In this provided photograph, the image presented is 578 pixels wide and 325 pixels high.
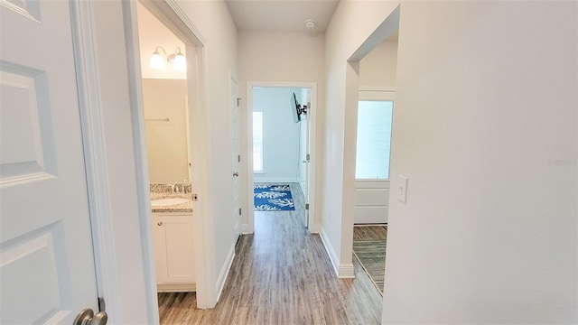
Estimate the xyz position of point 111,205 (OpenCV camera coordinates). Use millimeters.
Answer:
(-611, 148, 807)

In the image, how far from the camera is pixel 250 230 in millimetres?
3412

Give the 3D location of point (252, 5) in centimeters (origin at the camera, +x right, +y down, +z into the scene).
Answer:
(-39, -167, 250)

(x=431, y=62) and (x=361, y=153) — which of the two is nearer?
(x=431, y=62)

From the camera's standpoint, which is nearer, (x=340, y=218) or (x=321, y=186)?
(x=340, y=218)

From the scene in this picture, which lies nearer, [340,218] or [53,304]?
[53,304]

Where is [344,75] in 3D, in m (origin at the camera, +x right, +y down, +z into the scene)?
(0.53, -0.83, 2.24)

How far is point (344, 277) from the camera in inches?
93.4

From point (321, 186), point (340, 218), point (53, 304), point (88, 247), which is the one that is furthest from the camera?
point (321, 186)

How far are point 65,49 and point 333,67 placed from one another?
246cm

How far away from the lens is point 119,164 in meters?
0.86

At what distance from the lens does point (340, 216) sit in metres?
2.38

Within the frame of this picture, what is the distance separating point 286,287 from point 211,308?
0.68 metres

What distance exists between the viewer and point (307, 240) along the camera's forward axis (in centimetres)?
320

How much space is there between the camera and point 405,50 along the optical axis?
119cm

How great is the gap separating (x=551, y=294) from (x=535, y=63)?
557mm

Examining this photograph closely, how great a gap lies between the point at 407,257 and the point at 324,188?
2.07 meters

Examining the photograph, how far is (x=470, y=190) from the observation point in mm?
777

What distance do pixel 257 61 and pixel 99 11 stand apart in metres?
2.55

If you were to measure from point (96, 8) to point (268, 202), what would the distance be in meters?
4.37

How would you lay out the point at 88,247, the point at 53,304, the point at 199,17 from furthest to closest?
the point at 199,17 > the point at 88,247 > the point at 53,304

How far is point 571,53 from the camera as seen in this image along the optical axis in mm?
508

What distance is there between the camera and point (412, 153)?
44.6 inches
